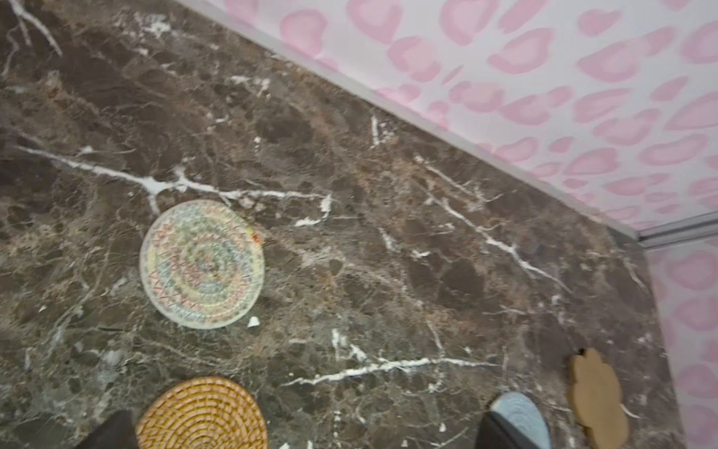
Input: Looking at this photo, what's the depth of the woven coaster located at column 201, row 264? Answer in a sentence.
Output: The camera is 0.280 m from the woven coaster located at column 201, row 264.
Input: Assess if the spot at column 274, row 338 is at a larger distance from the camera than the spot at column 504, row 15.
Output: No
Input: Along the viewing direction, how far away is the spot at column 513, row 189? Tell me briefly.
Output: Looks like 0.584 m.
Input: What's nearer the camera in this picture, the spot at column 644, row 377 or the spot at column 41, row 320? Answer in a sentence.
Output: The spot at column 41, row 320 is in front.
Input: How far apart are the spot at column 504, row 15 and the woven coaster located at column 201, row 264 in real space, point to point? Answer in a sentence.
Output: I get 0.399 m.
Input: Between the spot at column 433, row 247 and the spot at column 560, row 120, what's closest to the camera? Answer in a sentence.
Output: The spot at column 433, row 247 is nearer the lens.
Input: Tell me the distance between the spot at column 513, row 189 and the spot at column 41, row 320. Tell me briefly.
Output: Roughly 0.599 m in a straight line.
